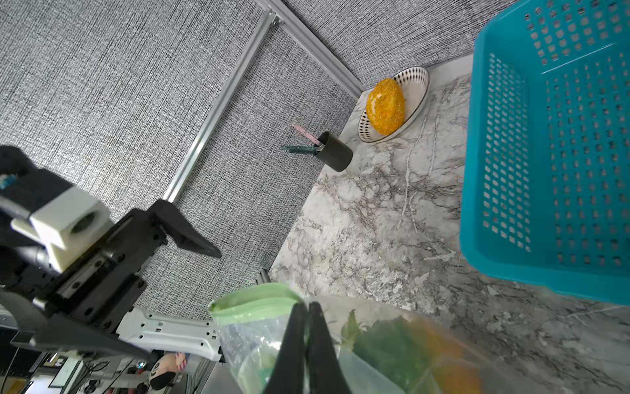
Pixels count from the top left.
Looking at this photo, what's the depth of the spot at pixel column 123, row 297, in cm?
About 21.8 centimeters.
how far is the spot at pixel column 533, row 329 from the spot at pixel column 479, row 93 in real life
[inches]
About 10.1 inches.
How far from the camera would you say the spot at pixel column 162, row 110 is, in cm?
About 64.9 centimeters.
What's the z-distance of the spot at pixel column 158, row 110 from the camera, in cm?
About 64.5 centimeters.
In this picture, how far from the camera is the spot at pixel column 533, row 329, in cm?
About 23.2 centimeters.
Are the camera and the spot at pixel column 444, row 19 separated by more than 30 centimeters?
Yes.
